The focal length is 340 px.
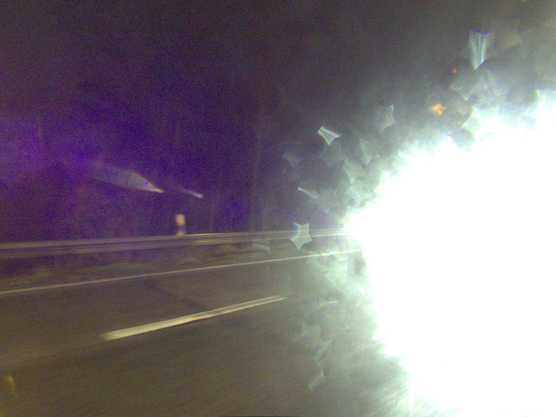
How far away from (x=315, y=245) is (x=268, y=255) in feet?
10.7

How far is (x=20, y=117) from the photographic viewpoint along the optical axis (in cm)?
1009

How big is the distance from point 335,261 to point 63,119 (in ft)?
50.6

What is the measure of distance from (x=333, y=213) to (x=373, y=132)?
6354mm

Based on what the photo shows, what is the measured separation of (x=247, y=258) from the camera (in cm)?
982

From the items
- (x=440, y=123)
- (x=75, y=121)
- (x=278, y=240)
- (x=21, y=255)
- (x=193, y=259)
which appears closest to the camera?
(x=21, y=255)

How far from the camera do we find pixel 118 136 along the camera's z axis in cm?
1673

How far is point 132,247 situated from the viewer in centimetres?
794

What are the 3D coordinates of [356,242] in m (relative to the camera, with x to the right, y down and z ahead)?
(3.16, 1.31, 14.04)

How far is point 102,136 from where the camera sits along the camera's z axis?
16.8 meters

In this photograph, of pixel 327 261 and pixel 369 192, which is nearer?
pixel 327 261

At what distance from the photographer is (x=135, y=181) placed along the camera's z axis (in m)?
16.5

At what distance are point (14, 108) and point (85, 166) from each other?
506 cm

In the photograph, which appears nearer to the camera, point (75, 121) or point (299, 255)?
point (299, 255)

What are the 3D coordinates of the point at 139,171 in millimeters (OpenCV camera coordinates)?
(-6901, -1753, 16909)

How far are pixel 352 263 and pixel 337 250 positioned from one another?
2.97 m

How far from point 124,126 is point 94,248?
1010 cm

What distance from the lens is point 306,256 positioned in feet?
36.8

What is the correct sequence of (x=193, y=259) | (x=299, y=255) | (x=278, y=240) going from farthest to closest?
(x=278, y=240)
(x=299, y=255)
(x=193, y=259)

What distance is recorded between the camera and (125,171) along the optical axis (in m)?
16.5

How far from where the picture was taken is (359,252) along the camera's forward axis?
12.9 metres

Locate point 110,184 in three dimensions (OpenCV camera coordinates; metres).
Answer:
(-8.01, -1.09, 16.15)

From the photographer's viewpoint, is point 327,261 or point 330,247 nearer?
point 327,261
